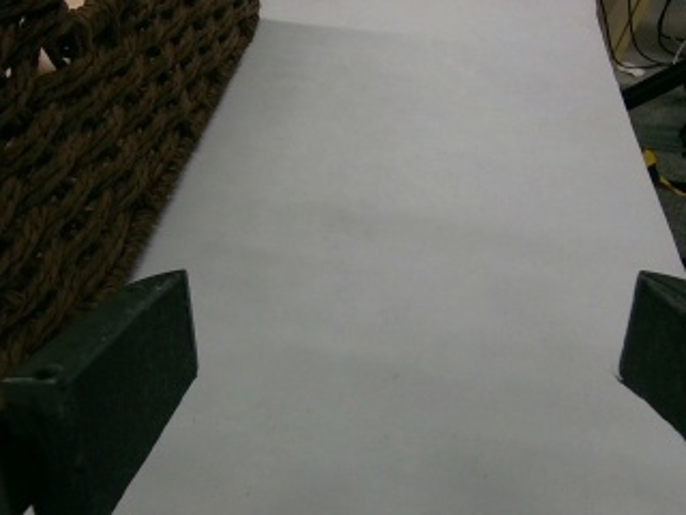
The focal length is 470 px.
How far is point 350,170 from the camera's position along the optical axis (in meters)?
0.230

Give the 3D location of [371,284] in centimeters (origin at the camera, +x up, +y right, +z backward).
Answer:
(-1.1, 1.2, -19.0)

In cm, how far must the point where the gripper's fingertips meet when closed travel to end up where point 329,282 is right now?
8.1

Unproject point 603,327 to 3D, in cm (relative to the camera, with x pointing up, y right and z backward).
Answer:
(-2.8, 10.3, -17.8)

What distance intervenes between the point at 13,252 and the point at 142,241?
6.2 cm

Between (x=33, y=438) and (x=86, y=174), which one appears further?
(x=86, y=174)

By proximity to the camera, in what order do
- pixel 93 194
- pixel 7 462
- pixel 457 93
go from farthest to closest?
pixel 457 93 → pixel 93 194 → pixel 7 462

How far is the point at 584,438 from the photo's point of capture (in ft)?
0.502

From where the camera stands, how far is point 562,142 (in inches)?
9.63

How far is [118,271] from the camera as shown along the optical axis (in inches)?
7.15

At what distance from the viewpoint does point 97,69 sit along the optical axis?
6.27 inches

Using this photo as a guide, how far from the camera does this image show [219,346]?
0.174 m

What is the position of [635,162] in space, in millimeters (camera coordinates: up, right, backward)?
(50, 154, -236)

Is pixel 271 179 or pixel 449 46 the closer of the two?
pixel 271 179

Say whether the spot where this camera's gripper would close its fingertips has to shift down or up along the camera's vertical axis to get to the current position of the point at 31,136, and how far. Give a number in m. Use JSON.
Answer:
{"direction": "up", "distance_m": 0.041}

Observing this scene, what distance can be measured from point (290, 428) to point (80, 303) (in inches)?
3.26

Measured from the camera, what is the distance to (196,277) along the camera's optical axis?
0.632 feet

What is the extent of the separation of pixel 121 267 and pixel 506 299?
0.152 meters

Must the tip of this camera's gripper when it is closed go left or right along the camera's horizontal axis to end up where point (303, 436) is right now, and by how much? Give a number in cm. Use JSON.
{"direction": "left", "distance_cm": 2.7}

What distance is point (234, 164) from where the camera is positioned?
9.14 inches

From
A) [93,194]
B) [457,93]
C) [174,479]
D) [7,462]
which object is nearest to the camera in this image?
[7,462]

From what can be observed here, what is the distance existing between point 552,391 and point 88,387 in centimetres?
15.1

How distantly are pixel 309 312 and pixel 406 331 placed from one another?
0.125 ft

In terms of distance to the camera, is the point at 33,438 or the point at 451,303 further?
the point at 451,303

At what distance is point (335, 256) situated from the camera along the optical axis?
0.199 m

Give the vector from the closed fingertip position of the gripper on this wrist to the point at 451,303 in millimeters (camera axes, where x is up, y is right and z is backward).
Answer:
(-12, 29, -73)

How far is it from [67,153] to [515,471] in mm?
175
